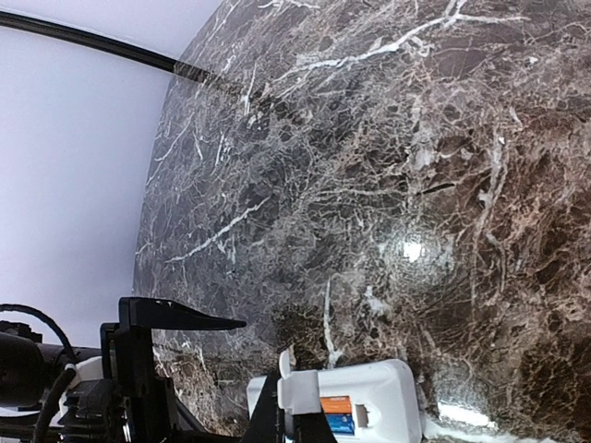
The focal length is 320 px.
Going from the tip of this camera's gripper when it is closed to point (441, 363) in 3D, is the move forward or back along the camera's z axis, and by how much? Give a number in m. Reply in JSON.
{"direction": "forward", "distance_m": 0.029}

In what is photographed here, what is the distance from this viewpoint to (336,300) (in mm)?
182

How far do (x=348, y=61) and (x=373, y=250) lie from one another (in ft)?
0.46

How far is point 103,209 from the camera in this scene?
0.67m

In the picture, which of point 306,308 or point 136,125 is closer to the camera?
point 306,308

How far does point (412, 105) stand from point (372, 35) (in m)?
0.07

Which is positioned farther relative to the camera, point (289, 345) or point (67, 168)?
point (67, 168)

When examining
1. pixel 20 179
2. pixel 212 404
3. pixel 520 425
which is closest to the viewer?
pixel 520 425

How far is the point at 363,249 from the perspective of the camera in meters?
0.17

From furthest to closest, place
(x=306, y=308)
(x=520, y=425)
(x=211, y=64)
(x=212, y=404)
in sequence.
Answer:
(x=211, y=64), (x=212, y=404), (x=306, y=308), (x=520, y=425)

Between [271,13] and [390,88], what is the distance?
0.25 meters

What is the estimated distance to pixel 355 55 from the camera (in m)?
0.20

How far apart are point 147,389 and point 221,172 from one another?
0.23m

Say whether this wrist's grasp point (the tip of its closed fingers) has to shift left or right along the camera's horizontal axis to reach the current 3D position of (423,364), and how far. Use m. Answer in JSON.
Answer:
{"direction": "right", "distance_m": 0.064}

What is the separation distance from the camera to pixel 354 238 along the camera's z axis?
180mm

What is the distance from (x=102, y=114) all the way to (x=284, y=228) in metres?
0.71

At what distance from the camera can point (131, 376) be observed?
0.18 m

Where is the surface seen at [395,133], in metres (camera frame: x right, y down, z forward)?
(0.061, -0.050, 0.167)

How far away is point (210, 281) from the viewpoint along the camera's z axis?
0.32 m

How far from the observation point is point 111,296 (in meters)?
0.66

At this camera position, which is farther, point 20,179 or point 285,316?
point 20,179

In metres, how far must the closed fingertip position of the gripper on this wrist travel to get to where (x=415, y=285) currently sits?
0.08

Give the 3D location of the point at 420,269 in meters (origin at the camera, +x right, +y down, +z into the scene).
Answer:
(0.064, 0.022, 0.142)

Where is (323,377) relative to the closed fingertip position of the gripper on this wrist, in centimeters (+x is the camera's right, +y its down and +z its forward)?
(1.9, 3.2, 6.3)

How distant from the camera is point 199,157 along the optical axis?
414mm

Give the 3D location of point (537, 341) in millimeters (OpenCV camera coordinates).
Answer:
(98, 47, 91)

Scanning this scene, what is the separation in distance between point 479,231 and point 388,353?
0.08 meters
